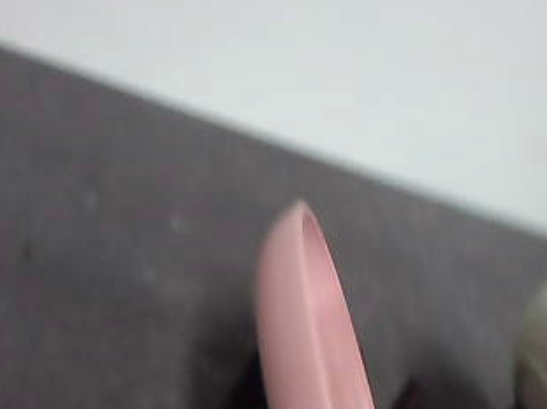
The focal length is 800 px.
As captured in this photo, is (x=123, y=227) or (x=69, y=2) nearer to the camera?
(x=123, y=227)

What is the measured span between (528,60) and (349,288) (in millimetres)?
309

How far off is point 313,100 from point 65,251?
0.33m

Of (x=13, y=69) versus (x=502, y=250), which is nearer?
(x=13, y=69)

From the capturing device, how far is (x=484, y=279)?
724 millimetres

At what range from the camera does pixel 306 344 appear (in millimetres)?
281

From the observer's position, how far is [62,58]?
2.445 feet

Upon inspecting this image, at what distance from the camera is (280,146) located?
786mm

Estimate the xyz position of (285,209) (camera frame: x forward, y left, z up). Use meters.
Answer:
(0.686, -0.011, -0.005)

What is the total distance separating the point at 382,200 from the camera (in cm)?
77.8

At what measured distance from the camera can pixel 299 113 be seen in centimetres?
78.3

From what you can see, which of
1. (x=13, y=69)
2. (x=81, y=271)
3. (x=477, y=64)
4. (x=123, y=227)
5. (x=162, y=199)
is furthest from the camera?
(x=477, y=64)

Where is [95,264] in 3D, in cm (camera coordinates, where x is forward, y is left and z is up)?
(52.7, 11.6, -3.9)

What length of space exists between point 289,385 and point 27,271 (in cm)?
27.0

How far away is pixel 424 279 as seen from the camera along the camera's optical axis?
26.82 inches

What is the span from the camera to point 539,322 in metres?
0.39

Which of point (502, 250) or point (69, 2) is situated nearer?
point (69, 2)

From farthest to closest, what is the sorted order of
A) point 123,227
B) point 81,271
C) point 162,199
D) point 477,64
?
point 477,64 > point 162,199 > point 123,227 > point 81,271

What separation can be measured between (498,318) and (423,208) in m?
0.16

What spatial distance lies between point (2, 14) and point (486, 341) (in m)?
0.49

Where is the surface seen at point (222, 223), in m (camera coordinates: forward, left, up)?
(0.628, 0.040, -0.015)

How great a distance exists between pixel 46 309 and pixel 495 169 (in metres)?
0.52

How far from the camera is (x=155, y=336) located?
1.613 ft
